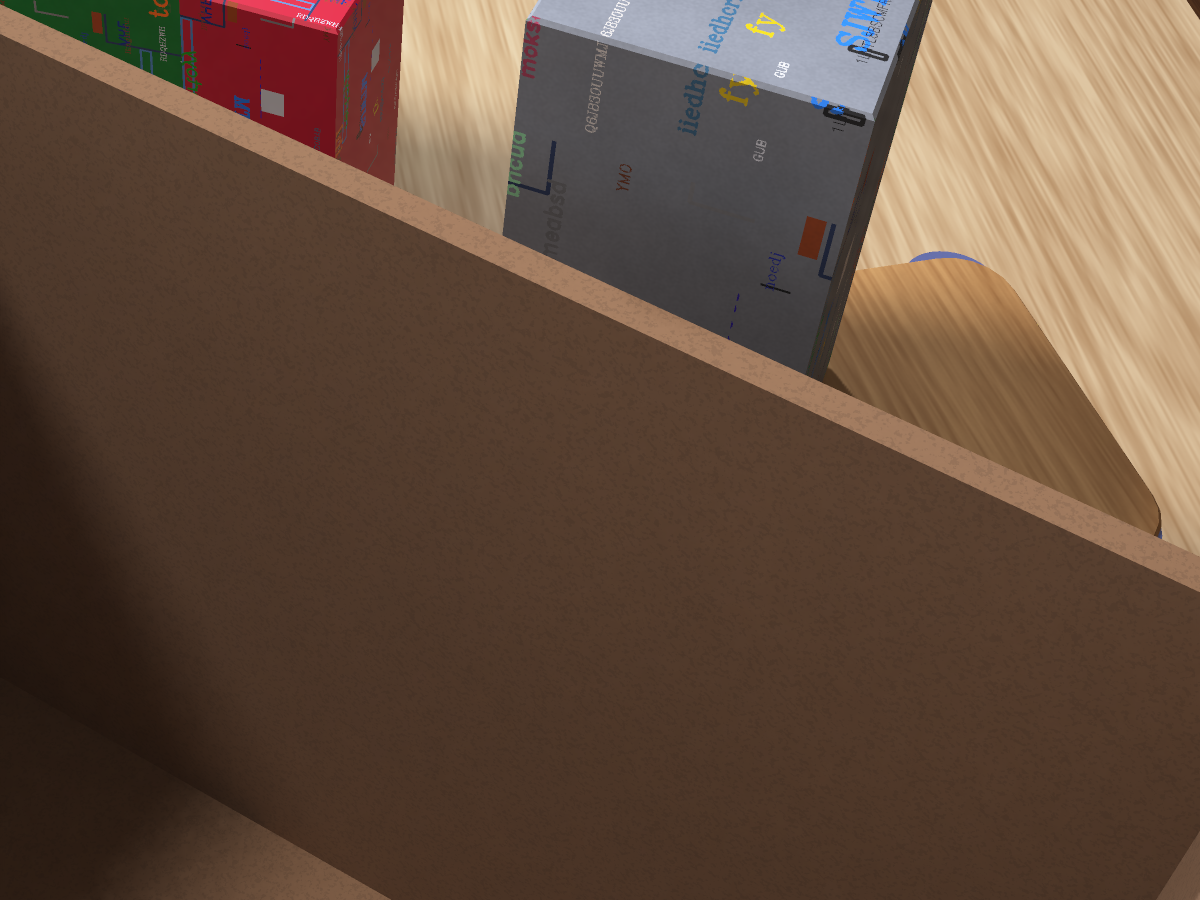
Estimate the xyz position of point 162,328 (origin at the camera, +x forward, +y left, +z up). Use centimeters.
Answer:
(38.5, 8.6, 2.4)

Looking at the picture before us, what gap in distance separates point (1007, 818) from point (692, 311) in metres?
0.109

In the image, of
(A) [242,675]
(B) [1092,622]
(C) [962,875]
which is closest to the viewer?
(B) [1092,622]

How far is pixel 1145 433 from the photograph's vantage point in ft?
2.091

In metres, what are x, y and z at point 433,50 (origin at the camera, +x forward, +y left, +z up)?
(0.732, 0.062, 0.149)

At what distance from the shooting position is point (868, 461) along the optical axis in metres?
0.313

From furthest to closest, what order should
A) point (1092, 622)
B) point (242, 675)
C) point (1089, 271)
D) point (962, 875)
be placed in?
point (1089, 271) > point (242, 675) > point (962, 875) > point (1092, 622)

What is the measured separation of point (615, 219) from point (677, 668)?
85mm

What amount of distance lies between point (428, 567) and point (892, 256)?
13.18 inches

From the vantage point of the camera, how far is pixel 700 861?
1.339ft

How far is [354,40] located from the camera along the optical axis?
44.2 centimetres

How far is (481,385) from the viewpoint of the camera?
34.8 centimetres

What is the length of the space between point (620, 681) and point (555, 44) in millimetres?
124

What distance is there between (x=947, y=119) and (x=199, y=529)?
0.410m

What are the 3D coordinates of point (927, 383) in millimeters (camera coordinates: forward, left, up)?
(502, -84, 17)

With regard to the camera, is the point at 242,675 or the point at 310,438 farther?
the point at 242,675

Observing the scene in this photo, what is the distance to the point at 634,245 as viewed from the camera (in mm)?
364

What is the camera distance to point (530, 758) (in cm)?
41.6

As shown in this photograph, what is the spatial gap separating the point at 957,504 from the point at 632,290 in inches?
3.50

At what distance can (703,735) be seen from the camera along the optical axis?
1.248ft

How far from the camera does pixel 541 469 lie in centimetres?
35.4

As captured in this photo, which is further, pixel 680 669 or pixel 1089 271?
pixel 1089 271

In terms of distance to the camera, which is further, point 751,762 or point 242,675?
point 242,675
